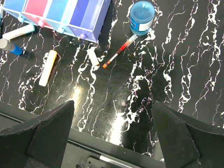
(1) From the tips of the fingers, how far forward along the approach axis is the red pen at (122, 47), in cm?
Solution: Around 28.2cm
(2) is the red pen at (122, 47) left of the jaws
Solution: No
